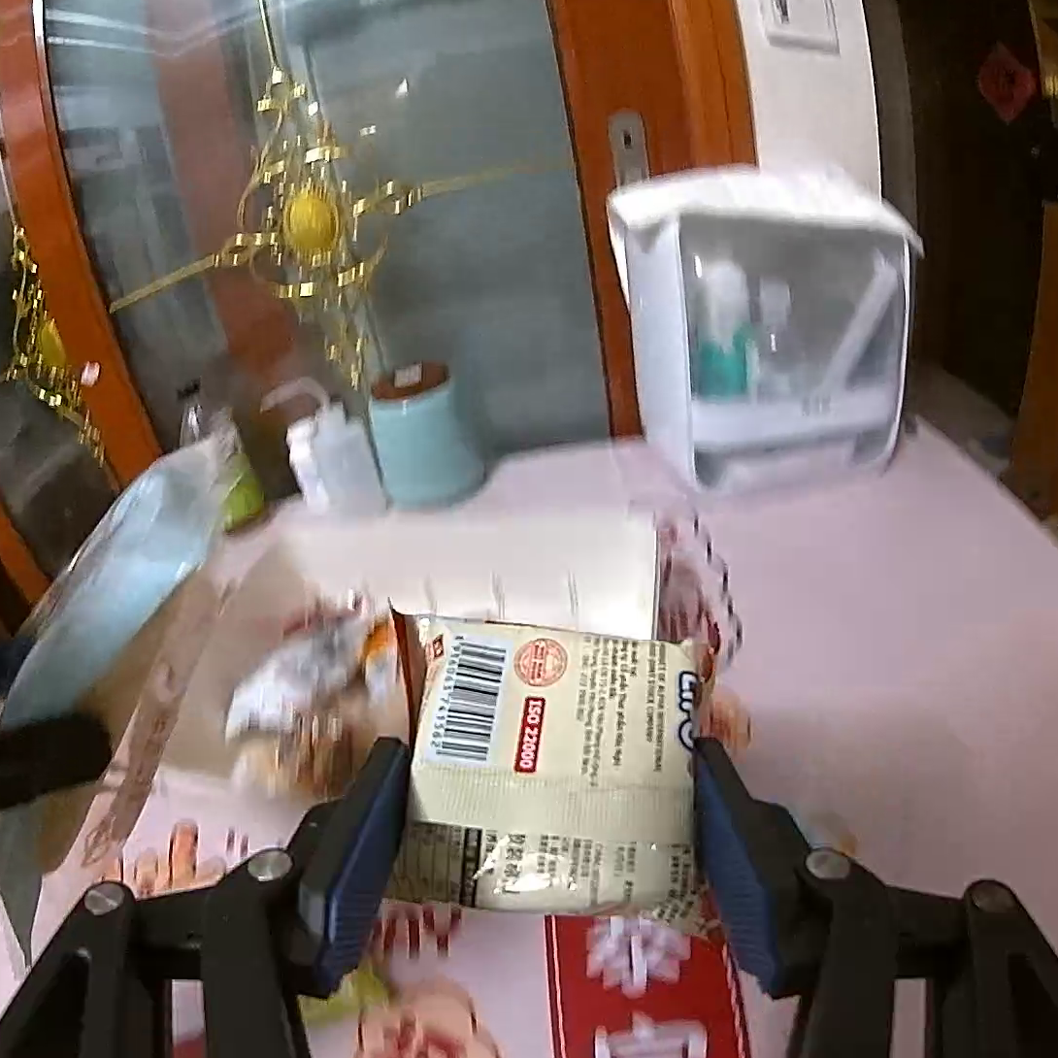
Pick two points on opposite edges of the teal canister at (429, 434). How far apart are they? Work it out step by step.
Physical span ≈ 9.8 cm
Edge pixels: (375, 453), (465, 423)
Span in pixels = √((465 − 375)² + (453 − 423)²) = 95 px
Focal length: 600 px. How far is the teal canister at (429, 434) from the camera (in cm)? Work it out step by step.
Distance = focal length × physical span / span in pixels = 600 × 9.8 / 95 = 61.9 cm
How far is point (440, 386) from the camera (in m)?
0.554
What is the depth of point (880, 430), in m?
0.506
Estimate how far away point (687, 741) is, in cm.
11.4
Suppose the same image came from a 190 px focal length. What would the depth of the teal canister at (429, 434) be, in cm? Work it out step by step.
Distance = focal length × physical span / span in pixels = 190 × 9.8 / 95 = 19.6 cm
